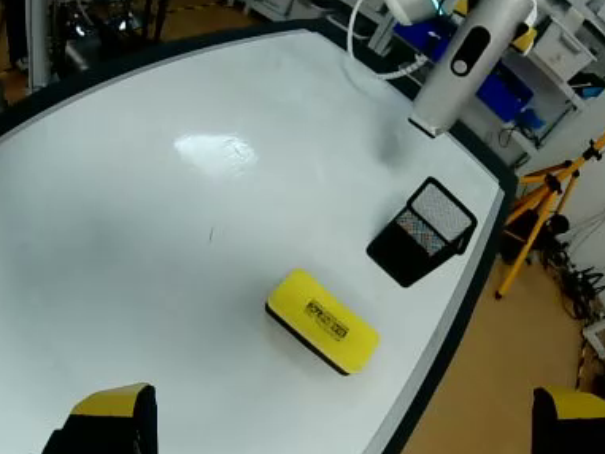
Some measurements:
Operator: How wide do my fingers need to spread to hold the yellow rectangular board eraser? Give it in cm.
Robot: 5.4 cm
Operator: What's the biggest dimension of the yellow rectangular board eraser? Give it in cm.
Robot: 10.9 cm
